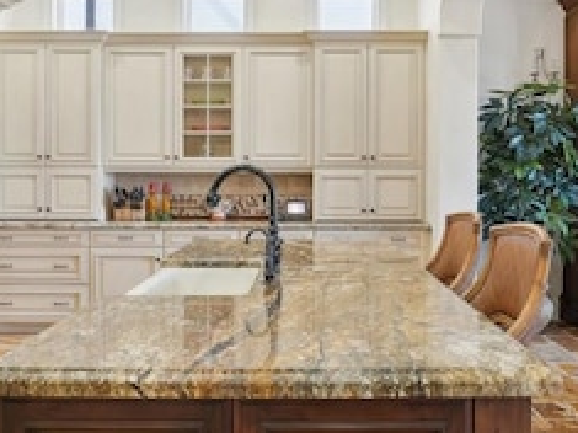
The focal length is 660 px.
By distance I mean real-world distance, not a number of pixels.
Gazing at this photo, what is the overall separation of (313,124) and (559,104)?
214cm

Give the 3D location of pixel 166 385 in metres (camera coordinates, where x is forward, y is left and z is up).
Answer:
(1.24, 0.22, -0.31)

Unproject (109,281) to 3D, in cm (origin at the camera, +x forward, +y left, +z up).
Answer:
(555, 148, -52)

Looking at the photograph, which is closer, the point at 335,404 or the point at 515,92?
the point at 335,404

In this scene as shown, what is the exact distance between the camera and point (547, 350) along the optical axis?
5.05 m

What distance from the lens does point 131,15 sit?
239 inches

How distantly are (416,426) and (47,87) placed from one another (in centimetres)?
517

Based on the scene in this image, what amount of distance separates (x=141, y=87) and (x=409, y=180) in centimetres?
247

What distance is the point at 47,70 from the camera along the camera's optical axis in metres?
5.66

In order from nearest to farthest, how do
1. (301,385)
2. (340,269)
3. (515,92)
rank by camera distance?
(301,385)
(340,269)
(515,92)

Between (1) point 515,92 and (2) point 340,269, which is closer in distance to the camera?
(2) point 340,269

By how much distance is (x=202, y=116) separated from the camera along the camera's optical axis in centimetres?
583

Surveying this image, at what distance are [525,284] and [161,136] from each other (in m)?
4.29

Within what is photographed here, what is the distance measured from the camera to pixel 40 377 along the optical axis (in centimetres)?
125

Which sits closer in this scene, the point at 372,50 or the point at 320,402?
the point at 320,402

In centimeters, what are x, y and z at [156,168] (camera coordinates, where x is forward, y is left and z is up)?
(585, 116, 44)

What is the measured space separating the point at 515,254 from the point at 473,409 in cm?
101

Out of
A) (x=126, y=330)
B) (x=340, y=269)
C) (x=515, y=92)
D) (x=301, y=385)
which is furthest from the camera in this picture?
(x=515, y=92)

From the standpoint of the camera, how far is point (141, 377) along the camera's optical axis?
1.25 meters

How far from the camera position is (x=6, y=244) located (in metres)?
5.60

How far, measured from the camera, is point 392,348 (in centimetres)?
142

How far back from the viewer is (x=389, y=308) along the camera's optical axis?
1.84 m

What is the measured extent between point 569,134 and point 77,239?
164 inches
